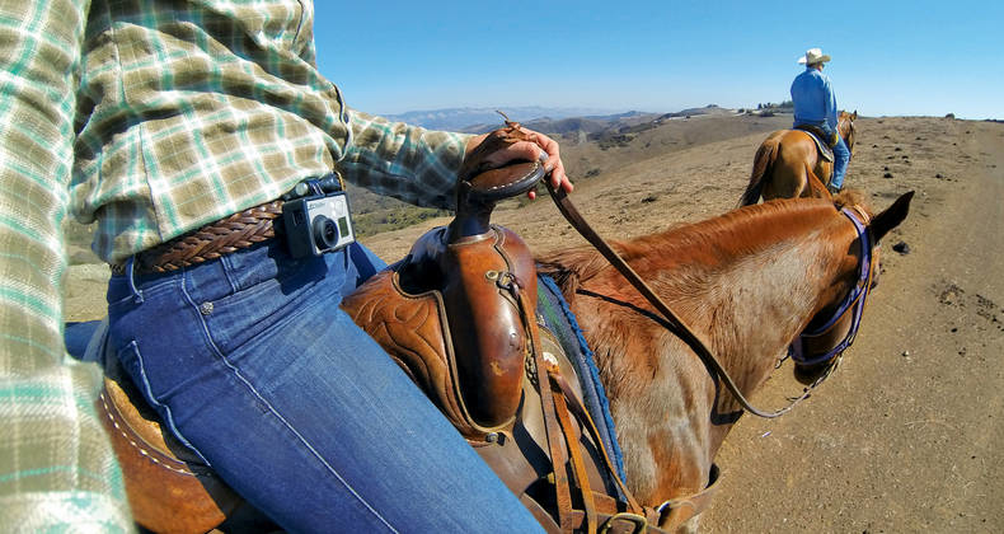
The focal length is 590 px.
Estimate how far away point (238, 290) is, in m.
0.600
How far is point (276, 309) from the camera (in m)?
0.622
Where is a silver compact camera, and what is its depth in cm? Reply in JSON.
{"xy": [318, 219], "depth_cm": 63.1}
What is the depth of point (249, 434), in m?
0.605
